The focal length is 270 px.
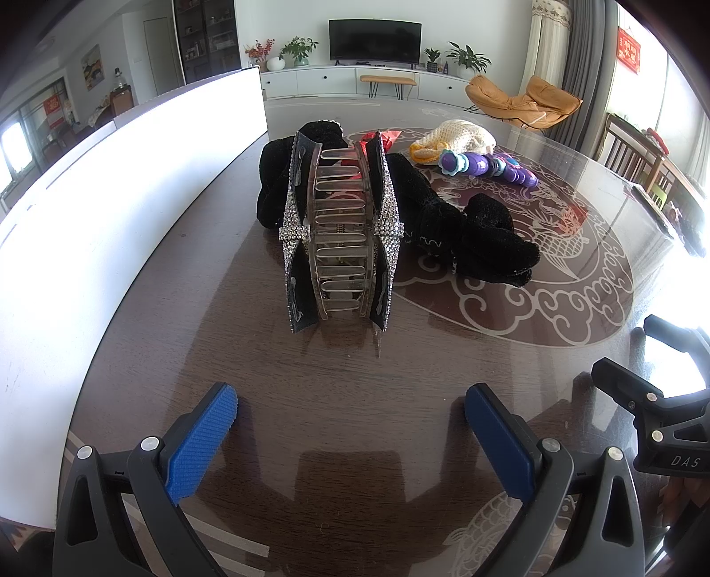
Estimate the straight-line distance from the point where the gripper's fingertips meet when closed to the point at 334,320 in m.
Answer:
0.03

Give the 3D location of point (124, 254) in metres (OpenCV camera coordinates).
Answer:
(-0.155, -0.037, 0.141)

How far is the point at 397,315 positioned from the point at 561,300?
0.12m

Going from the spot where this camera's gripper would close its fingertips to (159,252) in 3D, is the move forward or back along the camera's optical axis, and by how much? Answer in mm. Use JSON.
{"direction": "forward", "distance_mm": 41}

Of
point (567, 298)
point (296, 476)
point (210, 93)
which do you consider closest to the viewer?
point (296, 476)

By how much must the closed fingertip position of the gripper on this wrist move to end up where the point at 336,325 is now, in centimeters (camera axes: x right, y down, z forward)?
(-0.5, -2.6, 0.5)

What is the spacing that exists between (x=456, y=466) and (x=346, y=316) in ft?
0.29

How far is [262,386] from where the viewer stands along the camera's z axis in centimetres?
11.7

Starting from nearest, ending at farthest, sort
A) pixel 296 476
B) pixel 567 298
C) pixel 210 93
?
pixel 296 476
pixel 567 298
pixel 210 93

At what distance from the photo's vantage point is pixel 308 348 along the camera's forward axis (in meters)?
0.13

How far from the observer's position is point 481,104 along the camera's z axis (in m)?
1.30

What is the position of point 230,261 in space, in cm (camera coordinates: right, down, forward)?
(-7.5, -3.0, 16.2)

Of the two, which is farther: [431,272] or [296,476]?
[431,272]

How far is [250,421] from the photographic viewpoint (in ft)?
0.35

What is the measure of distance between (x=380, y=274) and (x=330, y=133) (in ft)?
0.46

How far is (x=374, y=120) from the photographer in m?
0.33

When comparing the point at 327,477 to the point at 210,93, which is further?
the point at 210,93

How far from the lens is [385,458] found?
0.324ft

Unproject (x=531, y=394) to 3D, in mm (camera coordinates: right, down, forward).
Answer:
(93, 43, 110)

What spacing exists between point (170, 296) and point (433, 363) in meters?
0.16

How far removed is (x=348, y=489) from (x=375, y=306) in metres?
0.08

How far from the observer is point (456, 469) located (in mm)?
94

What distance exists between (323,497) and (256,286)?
11.5 cm

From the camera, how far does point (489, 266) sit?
0.393 feet

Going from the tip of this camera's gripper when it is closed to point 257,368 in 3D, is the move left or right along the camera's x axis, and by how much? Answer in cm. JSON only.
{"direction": "left", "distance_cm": 4.2}

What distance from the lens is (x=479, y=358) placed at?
12.3 centimetres

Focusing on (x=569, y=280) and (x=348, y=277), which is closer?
(x=348, y=277)
